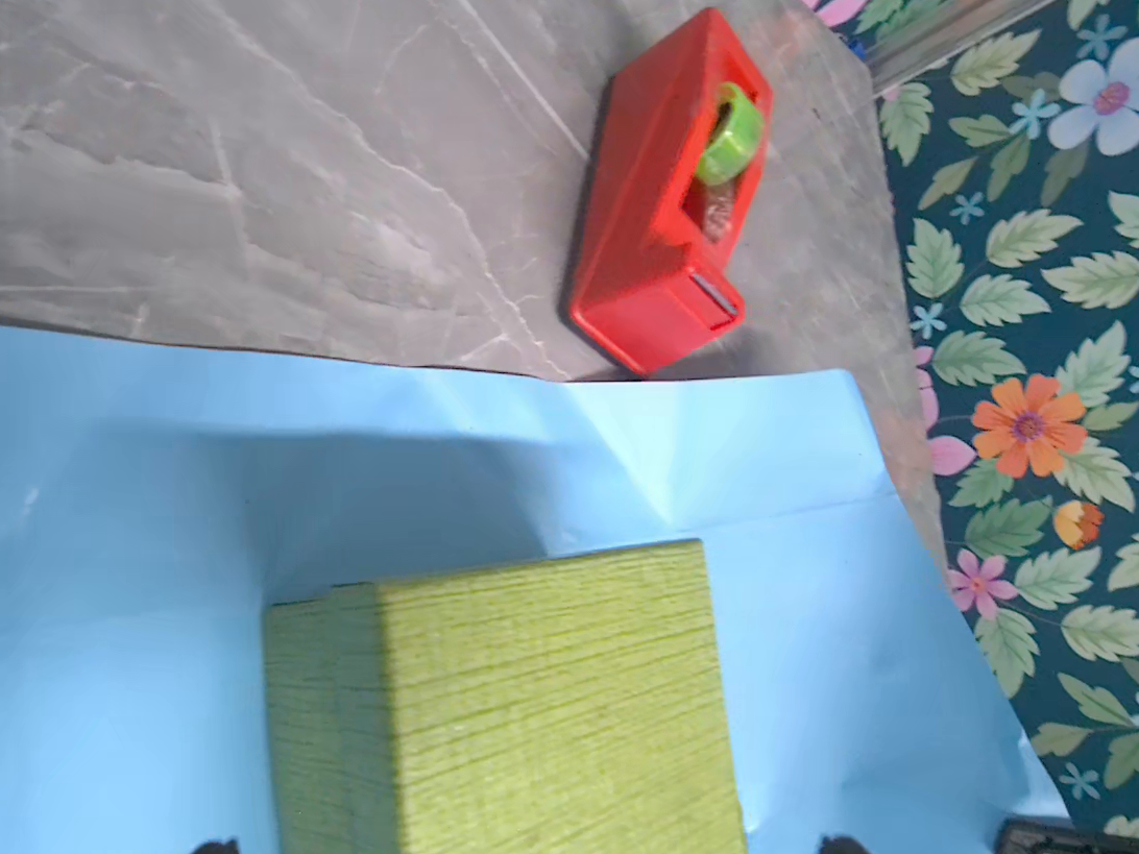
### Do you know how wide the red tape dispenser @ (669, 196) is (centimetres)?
7.8cm

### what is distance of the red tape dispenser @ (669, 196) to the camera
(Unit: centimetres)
31.1cm

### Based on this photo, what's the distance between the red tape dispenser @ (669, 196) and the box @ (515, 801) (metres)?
0.244m

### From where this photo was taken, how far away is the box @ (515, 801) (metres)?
0.175m

